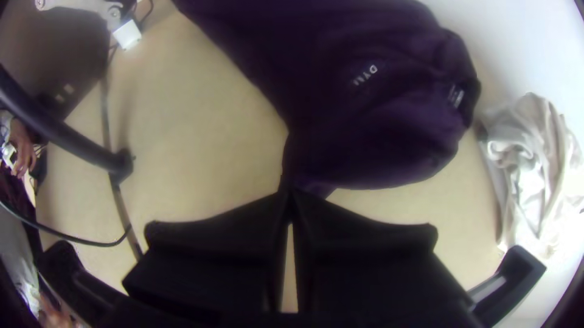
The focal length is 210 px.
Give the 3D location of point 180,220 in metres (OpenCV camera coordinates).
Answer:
(-0.133, 0.096, 0.210)

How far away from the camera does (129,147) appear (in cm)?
24.5

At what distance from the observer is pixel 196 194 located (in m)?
0.224

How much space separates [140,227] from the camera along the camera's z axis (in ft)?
0.658

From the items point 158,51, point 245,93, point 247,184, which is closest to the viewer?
point 247,184

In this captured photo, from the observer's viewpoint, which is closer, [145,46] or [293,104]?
[293,104]

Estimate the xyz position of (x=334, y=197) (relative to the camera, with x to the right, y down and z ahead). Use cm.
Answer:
(4.6, 6.3, 21.9)

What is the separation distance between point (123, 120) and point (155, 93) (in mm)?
75

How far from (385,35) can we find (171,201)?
40.4cm

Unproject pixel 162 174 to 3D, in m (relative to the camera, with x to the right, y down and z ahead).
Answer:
(-0.169, 0.045, 0.232)

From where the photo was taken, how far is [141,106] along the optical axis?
0.899 feet

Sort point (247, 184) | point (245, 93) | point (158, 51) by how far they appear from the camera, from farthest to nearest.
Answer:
1. point (158, 51)
2. point (245, 93)
3. point (247, 184)

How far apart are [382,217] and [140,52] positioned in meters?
0.528

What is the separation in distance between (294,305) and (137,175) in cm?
25.9

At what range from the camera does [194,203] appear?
0.219 metres

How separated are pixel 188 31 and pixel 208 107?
211 millimetres

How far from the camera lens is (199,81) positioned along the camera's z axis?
0.292 metres

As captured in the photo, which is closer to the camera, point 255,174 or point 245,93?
point 255,174

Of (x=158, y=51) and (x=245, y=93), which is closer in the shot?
(x=245, y=93)

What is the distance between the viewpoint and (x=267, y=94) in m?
0.273

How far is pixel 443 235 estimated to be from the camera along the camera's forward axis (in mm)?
201

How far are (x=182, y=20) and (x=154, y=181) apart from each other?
359 mm

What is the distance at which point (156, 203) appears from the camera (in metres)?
0.216
